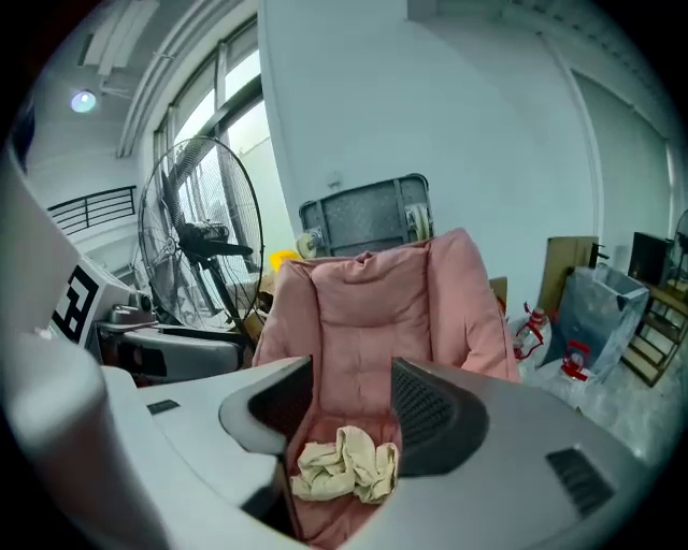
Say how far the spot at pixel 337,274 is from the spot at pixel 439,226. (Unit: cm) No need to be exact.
74cm

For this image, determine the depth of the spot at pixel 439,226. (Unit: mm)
871mm

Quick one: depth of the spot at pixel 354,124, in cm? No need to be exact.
78cm

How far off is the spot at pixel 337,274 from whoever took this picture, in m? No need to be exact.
0.51m

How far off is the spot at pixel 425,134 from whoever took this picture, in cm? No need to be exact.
70cm

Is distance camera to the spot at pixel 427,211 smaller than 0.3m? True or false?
false

